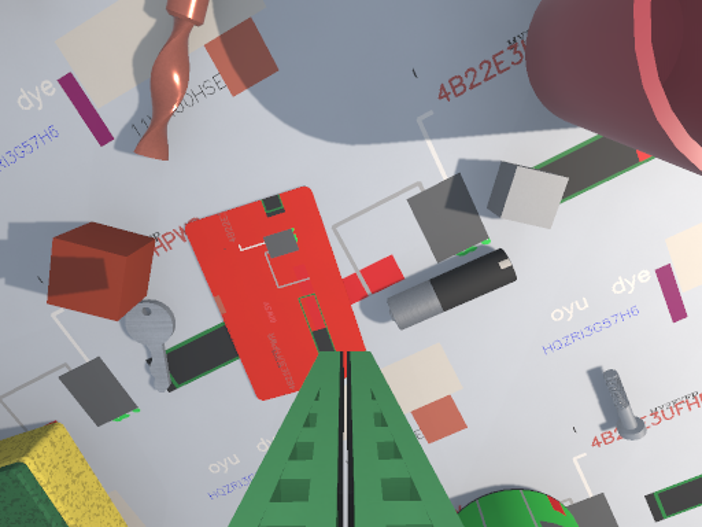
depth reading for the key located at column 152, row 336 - 20 cm
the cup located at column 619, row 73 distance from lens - 10 cm
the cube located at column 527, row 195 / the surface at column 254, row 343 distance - 13 cm
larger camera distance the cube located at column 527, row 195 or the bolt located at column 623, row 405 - the bolt
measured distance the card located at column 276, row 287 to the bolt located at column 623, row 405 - 16 cm
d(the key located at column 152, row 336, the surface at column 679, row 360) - 23 cm
